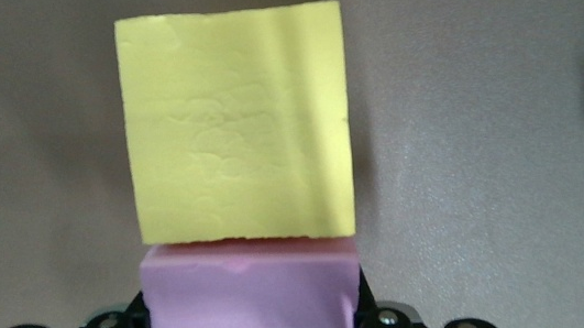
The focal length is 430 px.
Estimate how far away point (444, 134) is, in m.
0.165
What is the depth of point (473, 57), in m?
0.160
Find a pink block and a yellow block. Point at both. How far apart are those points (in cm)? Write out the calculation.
Pink block: pixel (245, 310), depth ≈ 11.5 cm
Yellow block: pixel (235, 95), depth ≈ 11.0 cm
Gap in the image plane ≈ 5.8 cm
Depth gap = 11.5 − 11.0 = 0.5 cm
Distance = √(gap in the image plane² + depth gap²) = √(5.8² + 0.5²) = 5.8 cm
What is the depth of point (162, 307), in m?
0.117
